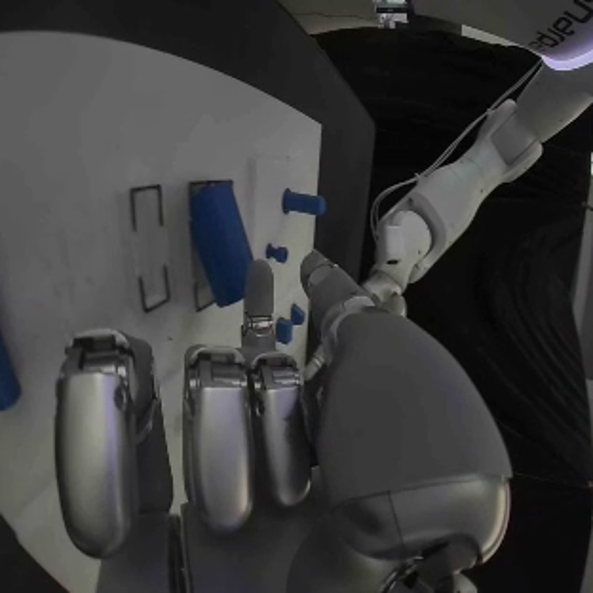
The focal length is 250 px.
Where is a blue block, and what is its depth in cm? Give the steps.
Location: (215, 240)
Endpoints: (195, 248), (246, 234)
Apparent size = √((246 - 195)² + (248 - 234)²) = 53 px
True size ≈ 3.3 cm
Distance from the camera = focal length × true size / apparent size = 250 × 3.3 / 53 = 15.6 cm
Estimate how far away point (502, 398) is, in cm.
83.1
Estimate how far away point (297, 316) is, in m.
0.32
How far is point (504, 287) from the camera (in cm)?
91.3
